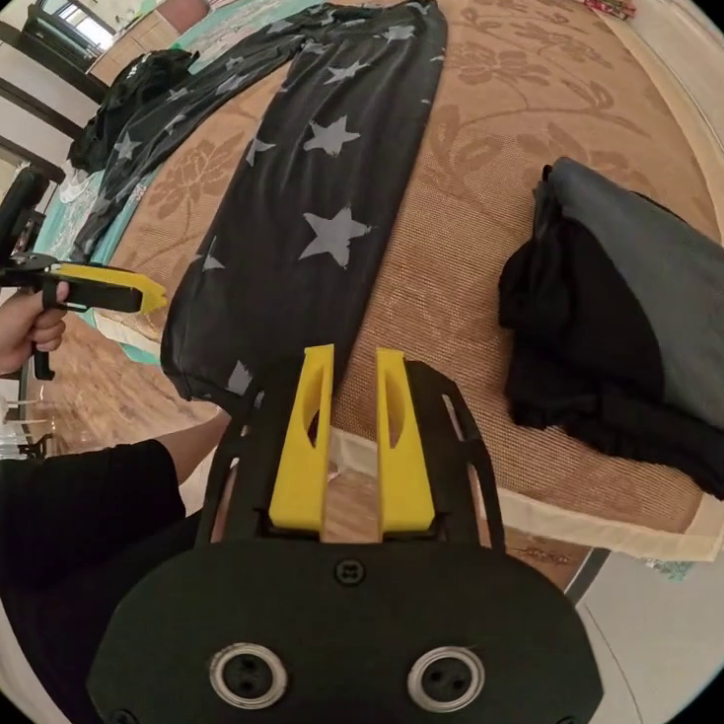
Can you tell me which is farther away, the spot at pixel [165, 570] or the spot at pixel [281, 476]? spot at pixel [281, 476]
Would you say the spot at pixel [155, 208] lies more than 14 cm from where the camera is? Yes
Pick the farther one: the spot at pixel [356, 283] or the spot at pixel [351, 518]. spot at pixel [351, 518]
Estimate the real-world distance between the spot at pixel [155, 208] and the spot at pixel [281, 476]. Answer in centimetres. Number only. 49.0
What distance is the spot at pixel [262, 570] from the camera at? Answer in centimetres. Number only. 4.4
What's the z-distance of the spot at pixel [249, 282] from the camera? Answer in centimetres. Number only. 25.4
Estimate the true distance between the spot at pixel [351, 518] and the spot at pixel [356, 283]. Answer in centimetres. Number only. 76.9
